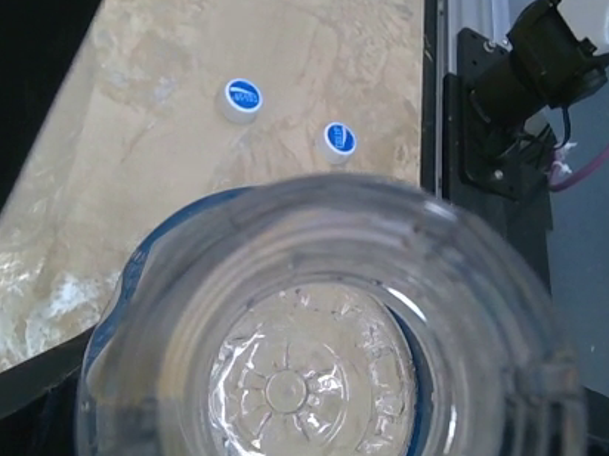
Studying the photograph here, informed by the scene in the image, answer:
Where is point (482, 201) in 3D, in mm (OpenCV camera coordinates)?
(162, -24, 518)

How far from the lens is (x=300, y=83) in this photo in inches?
18.78

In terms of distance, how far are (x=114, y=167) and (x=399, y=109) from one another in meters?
0.267

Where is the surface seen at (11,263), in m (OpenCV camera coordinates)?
(-0.161, 0.019, 0.322)

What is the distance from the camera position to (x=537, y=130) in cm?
57.8

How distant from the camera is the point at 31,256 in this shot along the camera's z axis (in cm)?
32.9

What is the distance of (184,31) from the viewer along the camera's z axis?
44.0 cm

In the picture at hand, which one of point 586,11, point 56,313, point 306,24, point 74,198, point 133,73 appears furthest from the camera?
point 306,24

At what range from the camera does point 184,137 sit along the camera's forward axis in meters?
0.404

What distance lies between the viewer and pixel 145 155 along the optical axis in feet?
1.265

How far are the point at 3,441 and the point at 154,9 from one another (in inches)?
16.52

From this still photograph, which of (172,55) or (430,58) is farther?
(430,58)

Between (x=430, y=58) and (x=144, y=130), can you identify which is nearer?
(x=144, y=130)

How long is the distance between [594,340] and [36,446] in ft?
1.757

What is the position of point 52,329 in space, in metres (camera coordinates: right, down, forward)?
(-0.137, 0.055, 0.320)

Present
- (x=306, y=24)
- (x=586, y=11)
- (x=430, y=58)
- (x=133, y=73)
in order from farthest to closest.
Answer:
(x=430, y=58) > (x=306, y=24) > (x=586, y=11) > (x=133, y=73)

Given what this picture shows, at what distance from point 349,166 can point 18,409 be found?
40.3 centimetres

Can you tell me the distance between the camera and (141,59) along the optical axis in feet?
1.353

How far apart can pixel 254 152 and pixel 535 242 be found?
0.280m

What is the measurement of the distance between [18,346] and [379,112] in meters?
0.337

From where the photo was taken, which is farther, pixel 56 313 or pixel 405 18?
pixel 405 18

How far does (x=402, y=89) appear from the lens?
53.7 cm

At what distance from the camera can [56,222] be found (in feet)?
1.123
